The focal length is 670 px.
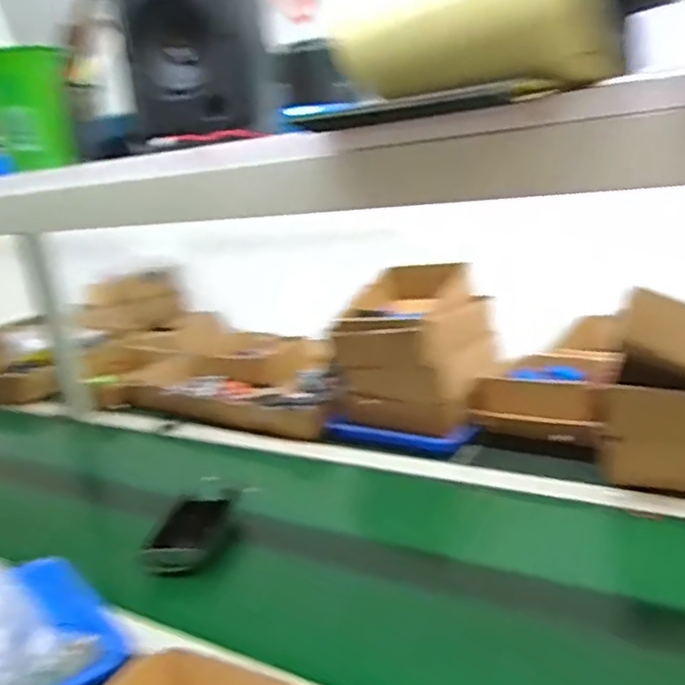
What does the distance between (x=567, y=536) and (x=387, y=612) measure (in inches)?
12.35

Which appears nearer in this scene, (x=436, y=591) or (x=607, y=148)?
(x=607, y=148)

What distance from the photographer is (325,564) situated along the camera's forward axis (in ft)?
3.229

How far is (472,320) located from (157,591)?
0.629 m

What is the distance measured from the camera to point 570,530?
1087 mm

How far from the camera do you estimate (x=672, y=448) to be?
0.856m

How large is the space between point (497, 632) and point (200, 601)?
1.556 ft

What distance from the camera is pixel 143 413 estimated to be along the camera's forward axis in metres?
1.383

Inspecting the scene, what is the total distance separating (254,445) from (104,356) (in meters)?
0.659

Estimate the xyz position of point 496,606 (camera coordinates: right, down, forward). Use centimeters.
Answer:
(24.2, 41.5, 106.2)

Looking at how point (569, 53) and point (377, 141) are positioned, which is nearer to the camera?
point (569, 53)

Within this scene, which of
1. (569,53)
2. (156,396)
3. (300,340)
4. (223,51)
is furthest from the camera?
(300,340)

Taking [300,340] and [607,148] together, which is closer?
[607,148]

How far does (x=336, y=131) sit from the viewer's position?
17.22 inches

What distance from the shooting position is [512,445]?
3.346 ft

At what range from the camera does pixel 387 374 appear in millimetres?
1113

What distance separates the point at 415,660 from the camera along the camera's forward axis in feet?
3.407

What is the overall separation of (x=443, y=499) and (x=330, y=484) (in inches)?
7.63

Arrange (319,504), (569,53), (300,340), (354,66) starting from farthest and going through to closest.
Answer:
1. (300,340)
2. (319,504)
3. (354,66)
4. (569,53)

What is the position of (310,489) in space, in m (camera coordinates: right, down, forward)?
(-0.055, 0.257, 1.175)

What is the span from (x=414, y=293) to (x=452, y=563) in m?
0.477

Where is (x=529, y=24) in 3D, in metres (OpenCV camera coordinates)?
(0.095, -0.162, 0.339)

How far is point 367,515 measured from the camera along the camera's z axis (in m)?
1.150
